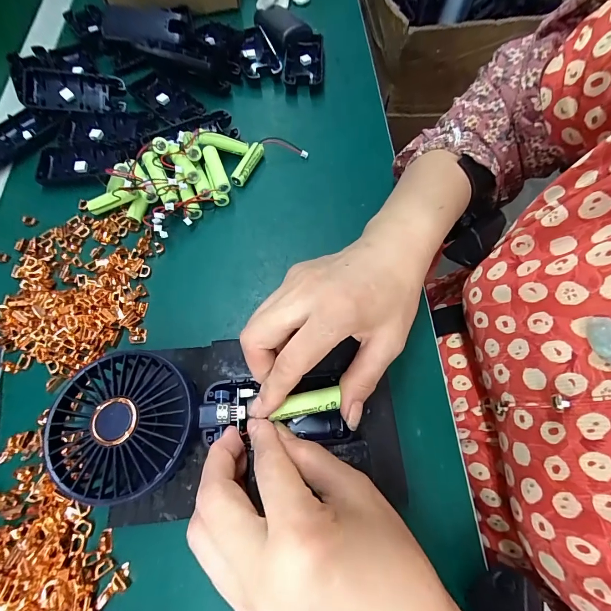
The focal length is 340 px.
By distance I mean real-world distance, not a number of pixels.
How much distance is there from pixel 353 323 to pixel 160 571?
0.668ft

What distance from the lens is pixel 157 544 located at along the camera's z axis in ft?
0.728

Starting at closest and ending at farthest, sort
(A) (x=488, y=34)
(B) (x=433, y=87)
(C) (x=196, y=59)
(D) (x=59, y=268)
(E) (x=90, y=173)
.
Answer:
(D) (x=59, y=268)
(E) (x=90, y=173)
(C) (x=196, y=59)
(A) (x=488, y=34)
(B) (x=433, y=87)

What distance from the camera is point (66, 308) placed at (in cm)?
27.8

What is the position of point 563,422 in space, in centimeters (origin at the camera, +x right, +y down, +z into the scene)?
(14.8, 6.7, 19.5)

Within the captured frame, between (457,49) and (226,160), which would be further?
(457,49)

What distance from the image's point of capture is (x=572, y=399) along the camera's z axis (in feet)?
0.633

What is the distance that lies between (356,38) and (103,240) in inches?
14.90

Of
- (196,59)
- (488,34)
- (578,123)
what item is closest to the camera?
(578,123)

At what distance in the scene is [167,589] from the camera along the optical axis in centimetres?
21.4

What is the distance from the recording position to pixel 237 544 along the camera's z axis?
0.142 meters

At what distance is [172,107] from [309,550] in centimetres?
45.0

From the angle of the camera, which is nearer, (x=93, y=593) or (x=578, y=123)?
(x=93, y=593)

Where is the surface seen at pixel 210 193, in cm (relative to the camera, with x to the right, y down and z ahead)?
(-9.1, -10.7, 31.9)

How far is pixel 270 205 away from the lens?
0.330 meters

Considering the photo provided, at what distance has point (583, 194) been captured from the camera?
19.5cm

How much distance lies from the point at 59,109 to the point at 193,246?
23.5 centimetres

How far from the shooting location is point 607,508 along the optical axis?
0.170m

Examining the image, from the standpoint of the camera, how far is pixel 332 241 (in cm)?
32.9

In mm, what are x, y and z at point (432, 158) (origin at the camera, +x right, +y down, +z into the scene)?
(105, -121, 276)

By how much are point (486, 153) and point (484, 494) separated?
0.883ft

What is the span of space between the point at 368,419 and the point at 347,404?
0.105 feet

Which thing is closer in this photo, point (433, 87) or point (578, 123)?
point (578, 123)
